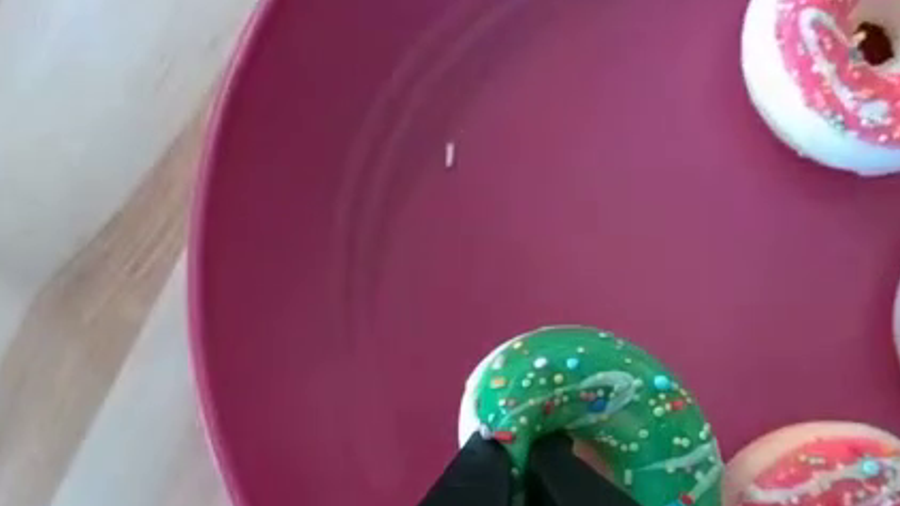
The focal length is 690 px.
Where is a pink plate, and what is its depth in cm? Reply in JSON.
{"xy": [623, 214], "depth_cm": 13.8}
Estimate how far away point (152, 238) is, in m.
0.14
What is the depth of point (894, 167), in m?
0.13
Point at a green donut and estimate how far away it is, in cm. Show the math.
Position in the image: (568, 378)
Endpoints: (475, 369), (722, 465)
Apparent size = √((722 - 475)² + (465 - 369)²) = 265 px
Actual size ≈ 4.1 cm
Depth = focal length · actual size / apparent size = 690 · 4.1 / 265 = 10.7 cm
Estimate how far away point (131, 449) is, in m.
0.14
